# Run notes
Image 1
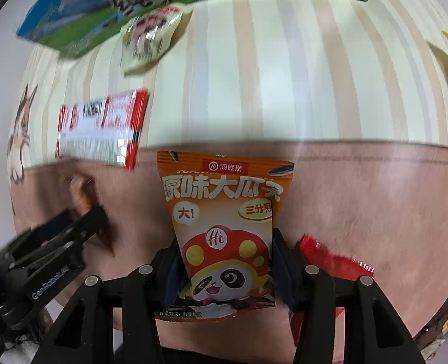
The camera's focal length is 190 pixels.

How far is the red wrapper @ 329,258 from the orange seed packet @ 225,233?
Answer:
8.0 centimeters
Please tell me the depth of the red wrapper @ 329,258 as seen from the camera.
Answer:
10.9 centimeters
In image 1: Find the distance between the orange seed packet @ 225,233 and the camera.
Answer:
8.7 centimeters
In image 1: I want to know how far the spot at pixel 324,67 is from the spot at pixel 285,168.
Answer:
8.8 centimeters
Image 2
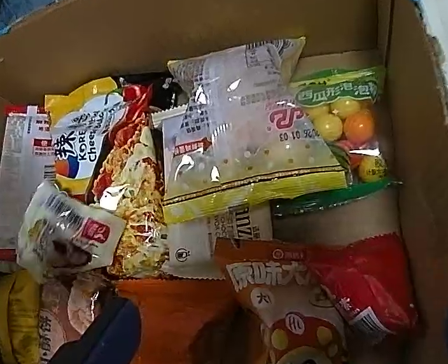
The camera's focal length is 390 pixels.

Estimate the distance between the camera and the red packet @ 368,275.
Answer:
20.9 centimeters
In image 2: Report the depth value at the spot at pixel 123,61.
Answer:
30.9 centimeters
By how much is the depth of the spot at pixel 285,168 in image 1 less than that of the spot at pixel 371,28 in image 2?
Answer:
16.3 centimeters
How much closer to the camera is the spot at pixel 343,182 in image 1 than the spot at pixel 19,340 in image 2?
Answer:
17.0 centimeters
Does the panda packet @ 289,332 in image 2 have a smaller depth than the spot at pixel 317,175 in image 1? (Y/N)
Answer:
N
